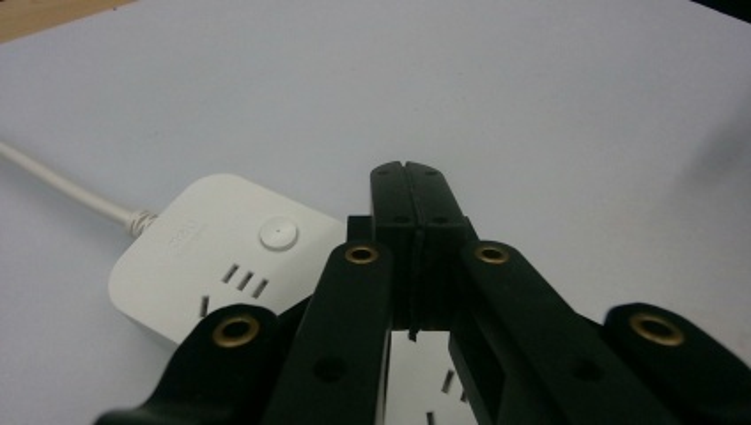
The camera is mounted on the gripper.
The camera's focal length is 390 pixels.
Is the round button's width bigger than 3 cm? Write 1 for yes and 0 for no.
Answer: 0
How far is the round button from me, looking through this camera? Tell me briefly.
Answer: It's 14.9 cm away.
